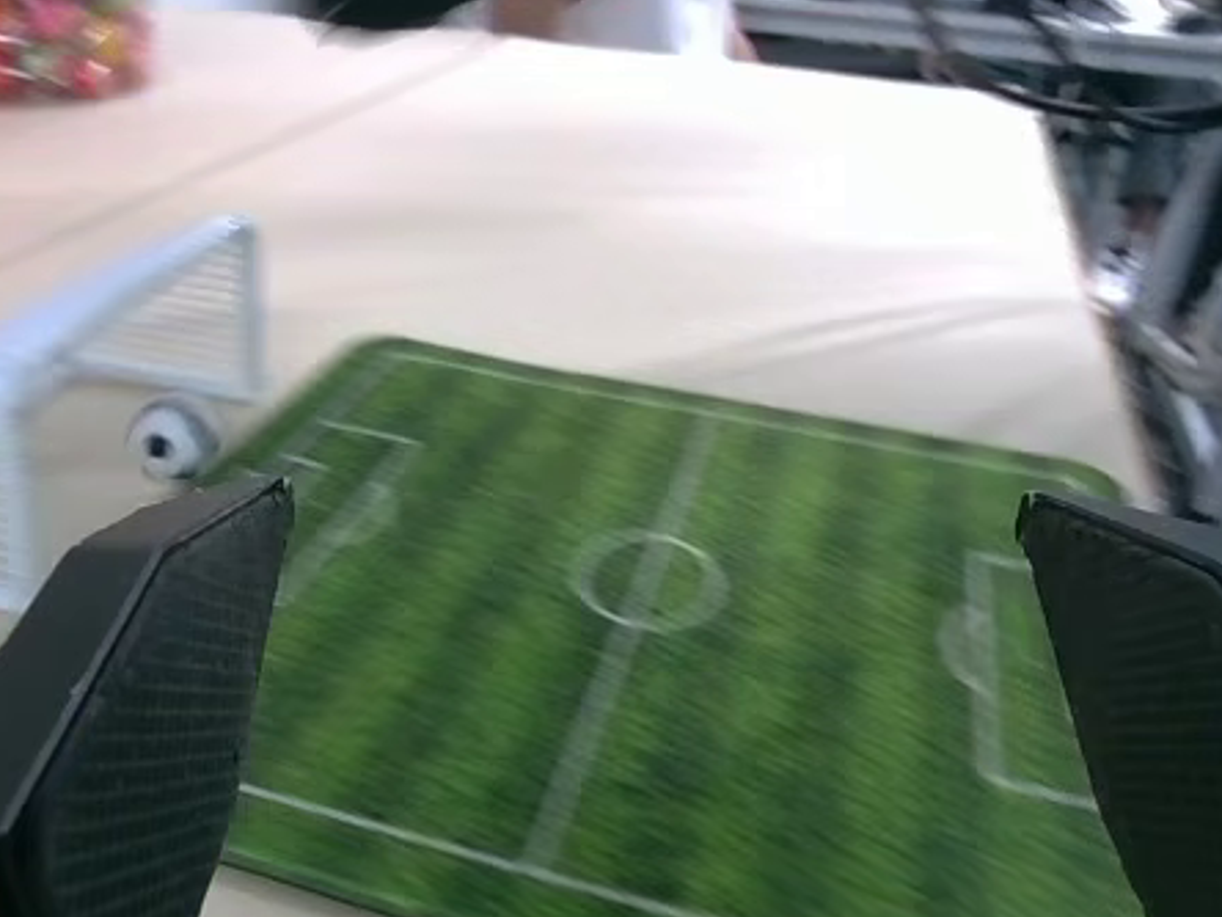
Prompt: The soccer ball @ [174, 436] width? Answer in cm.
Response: 2.1 cm

